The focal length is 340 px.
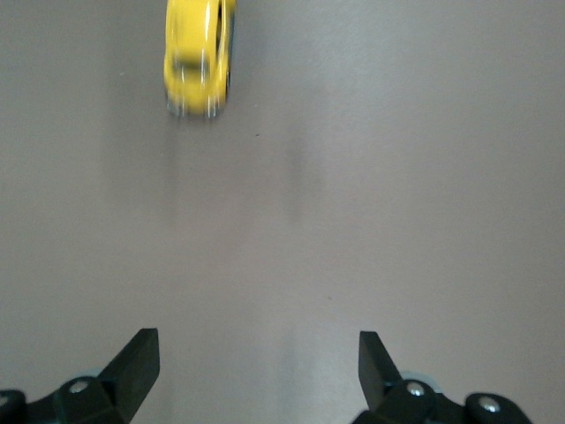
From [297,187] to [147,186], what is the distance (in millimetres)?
115

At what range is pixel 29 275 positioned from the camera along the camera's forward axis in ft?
0.860

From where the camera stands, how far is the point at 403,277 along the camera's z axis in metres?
0.268

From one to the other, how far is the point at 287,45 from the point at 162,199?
0.152 metres

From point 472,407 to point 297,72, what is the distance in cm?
23.7

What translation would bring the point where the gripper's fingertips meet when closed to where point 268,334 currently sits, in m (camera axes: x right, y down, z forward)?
(-0.002, 0.035, 0.103)

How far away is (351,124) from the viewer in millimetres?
264

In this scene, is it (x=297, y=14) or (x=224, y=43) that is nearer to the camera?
(x=224, y=43)

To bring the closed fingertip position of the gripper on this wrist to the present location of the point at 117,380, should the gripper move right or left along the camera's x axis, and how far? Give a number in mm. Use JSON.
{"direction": "left", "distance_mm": 45}

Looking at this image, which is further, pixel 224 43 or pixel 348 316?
pixel 348 316

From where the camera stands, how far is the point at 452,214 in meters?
0.267

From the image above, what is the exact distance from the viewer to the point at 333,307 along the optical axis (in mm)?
267

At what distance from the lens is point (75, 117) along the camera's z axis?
0.853ft

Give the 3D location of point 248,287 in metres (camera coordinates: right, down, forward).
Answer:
(-0.028, 0.058, 0.266)

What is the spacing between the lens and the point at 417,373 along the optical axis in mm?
268

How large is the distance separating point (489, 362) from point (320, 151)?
0.708 ft

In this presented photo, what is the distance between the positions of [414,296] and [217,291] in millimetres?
154

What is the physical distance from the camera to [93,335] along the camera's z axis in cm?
26.4

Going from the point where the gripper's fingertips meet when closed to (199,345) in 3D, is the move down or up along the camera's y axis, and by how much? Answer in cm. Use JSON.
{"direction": "down", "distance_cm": 4.4}

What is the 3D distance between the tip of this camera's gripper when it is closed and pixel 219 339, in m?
0.117

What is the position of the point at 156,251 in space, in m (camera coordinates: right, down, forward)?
(-0.099, 0.029, 0.264)

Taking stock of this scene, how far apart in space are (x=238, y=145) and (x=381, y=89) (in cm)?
11.9

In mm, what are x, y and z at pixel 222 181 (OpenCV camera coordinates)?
(-48, -24, 263)

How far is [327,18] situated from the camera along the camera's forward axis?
10.29 inches
